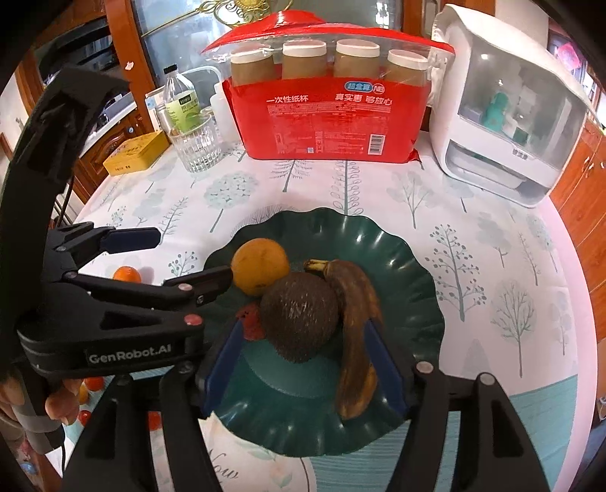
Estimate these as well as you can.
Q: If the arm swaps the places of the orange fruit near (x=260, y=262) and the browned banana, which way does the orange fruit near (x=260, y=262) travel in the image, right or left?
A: Right
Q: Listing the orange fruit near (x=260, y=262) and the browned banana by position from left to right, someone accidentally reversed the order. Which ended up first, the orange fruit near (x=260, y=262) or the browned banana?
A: The browned banana
